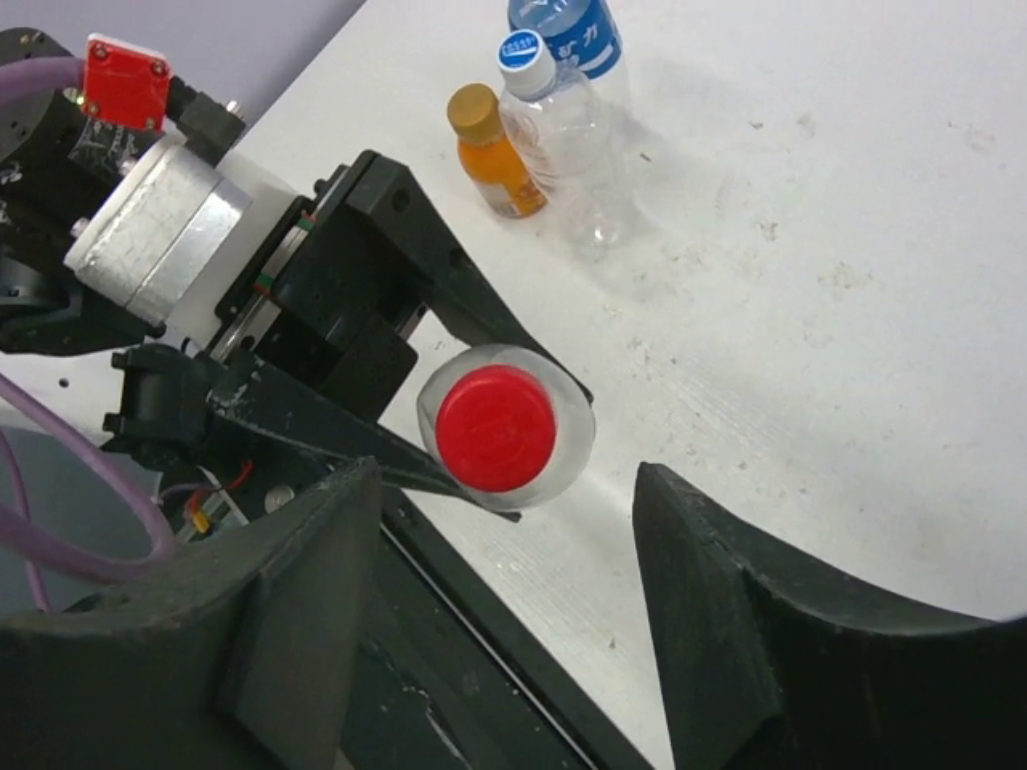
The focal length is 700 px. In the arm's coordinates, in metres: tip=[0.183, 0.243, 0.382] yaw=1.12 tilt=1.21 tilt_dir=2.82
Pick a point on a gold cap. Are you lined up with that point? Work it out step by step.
Gold cap: at (474, 105)
Going straight down, the gripper lands at: (684, 566)
Gap right in the picture ≈ -0.117 m
Gap up in the picture ≈ 0.329 m
Picture right, in the arm's axes = (cos(yaw), sin(yaw)) = (cos(1.12), sin(1.12)) = (0.436, 0.900)
Picture up, in the arm's axes = (-sin(yaw), cos(yaw)) = (-0.900, 0.436)
Move = gap right * picture right + gap up * picture up = -0.117 * (0.436, 0.900) + 0.329 * (-0.900, 0.436) = (-0.347, 0.038) m
New position = tip + move = (0.183, 0.243) + (-0.347, 0.038) = (-0.164, 0.281) m
Length of the move = sqrt((-0.347)^2 + 0.038^2) = 0.349 m
Lined up (within 0.02 m)? 0.349 >= 0.02, so no
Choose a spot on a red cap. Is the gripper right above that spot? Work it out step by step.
Red cap: at (496, 417)
Going straight down, the gripper lands at: (684, 566)
Gap right in the picture ≈ -0.011 m
Gap up in the picture ≈ 0.019 m
Picture right, in the arm's axes = (cos(yaw), sin(yaw)) = (cos(1.12), sin(1.12)) = (0.436, 0.900)
Picture up, in the arm's axes = (-sin(yaw), cos(yaw)) = (-0.900, 0.436)
Move = gap right * picture right + gap up * picture up = -0.011 * (0.436, 0.900) + 0.019 * (-0.900, 0.436) = (-0.022, -0.002) m
New position = tip + move = (0.183, 0.243) + (-0.022, -0.002) = (0.161, 0.241) m
Length of the move = sqrt((-0.022)^2 + (-0.002)^2) = 0.022 m
Lined up (within 0.02 m)? 0.022 >= 0.02, so no
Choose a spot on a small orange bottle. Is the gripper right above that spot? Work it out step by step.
Small orange bottle: at (491, 164)
Going straight down, the gripper lands at: (684, 566)
Gap right in the picture ≈ -0.118 m
Gap up in the picture ≈ 0.305 m
Picture right, in the arm's axes = (cos(yaw), sin(yaw)) = (cos(1.12), sin(1.12)) = (0.436, 0.900)
Picture up, in the arm's axes = (-sin(yaw), cos(yaw)) = (-0.900, 0.436)
Move = gap right * picture right + gap up * picture up = -0.118 * (0.436, 0.900) + 0.305 * (-0.900, 0.436) = (-0.326, 0.027) m
New position = tip + move = (0.183, 0.243) + (-0.326, 0.027) = (-0.143, 0.270) m
Length of the move = sqrt((-0.326)^2 + 0.027^2) = 0.327 m
Lined up (within 0.02 m)? 0.327 >= 0.02, so no
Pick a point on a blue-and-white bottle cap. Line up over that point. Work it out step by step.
Blue-and-white bottle cap: at (525, 60)
Going straight down, the gripper lands at: (684, 566)
Gap right in the picture ≈ -0.049 m
Gap up in the picture ≈ 0.273 m
Picture right, in the arm's axes = (cos(yaw), sin(yaw)) = (cos(1.12), sin(1.12)) = (0.436, 0.900)
Picture up, in the arm's axes = (-sin(yaw), cos(yaw)) = (-0.900, 0.436)
Move = gap right * picture right + gap up * picture up = -0.049 * (0.436, 0.900) + 0.273 * (-0.900, 0.436) = (-0.267, 0.075) m
New position = tip + move = (0.183, 0.243) + (-0.267, 0.075) = (-0.084, 0.318) m
Length of the move = sqrt((-0.267)^2 + 0.075^2) = 0.277 m
Already lined up (within 0.02 m)? 0.277 >= 0.02, so no
